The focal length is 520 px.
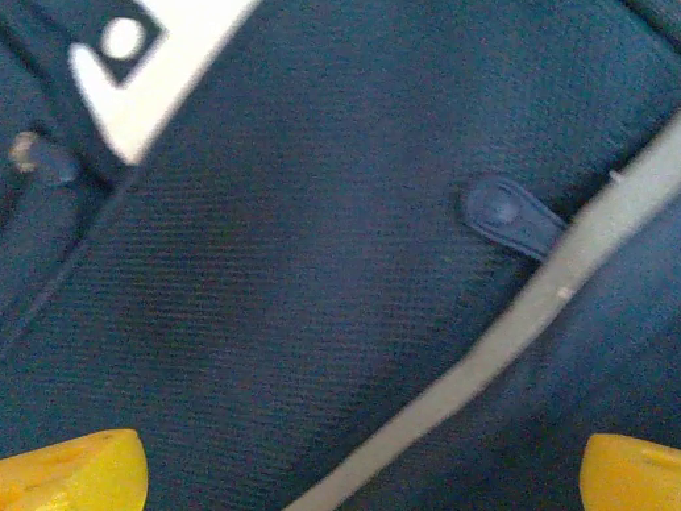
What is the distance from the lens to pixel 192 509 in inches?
5.54

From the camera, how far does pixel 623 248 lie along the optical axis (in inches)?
4.12

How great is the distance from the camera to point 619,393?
10.9 cm

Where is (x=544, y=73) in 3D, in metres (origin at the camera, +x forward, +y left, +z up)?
(0.116, -0.046, 0.041)

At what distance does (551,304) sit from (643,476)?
4.2 centimetres

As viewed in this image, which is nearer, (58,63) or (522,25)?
(522,25)

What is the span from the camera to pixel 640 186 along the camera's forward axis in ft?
0.343

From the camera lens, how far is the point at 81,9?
0.603 ft

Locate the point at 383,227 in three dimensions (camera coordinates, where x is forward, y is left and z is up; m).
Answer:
(0.127, -0.011, 0.007)

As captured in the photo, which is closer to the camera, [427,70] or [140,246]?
[427,70]

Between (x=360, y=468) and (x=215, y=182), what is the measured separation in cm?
8.5

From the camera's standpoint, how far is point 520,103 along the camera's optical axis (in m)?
0.117

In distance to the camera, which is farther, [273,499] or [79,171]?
[79,171]

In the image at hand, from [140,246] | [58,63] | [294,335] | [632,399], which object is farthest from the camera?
[58,63]

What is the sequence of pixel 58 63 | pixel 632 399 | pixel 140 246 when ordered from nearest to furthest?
pixel 632 399 < pixel 140 246 < pixel 58 63

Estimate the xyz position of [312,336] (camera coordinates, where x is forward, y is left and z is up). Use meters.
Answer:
(0.131, 0.007, -0.020)

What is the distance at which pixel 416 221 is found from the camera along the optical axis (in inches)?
4.88

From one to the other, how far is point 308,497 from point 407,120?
0.098 metres

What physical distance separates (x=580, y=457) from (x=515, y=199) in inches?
2.27

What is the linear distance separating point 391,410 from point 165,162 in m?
0.096

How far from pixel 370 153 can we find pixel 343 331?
4.5cm

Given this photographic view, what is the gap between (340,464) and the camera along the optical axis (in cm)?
12.8

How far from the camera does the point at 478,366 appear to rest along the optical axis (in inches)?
4.54
